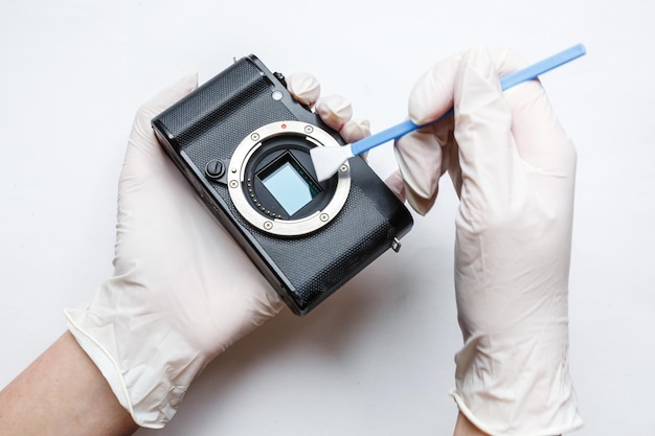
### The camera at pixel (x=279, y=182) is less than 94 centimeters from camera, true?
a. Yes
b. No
a.

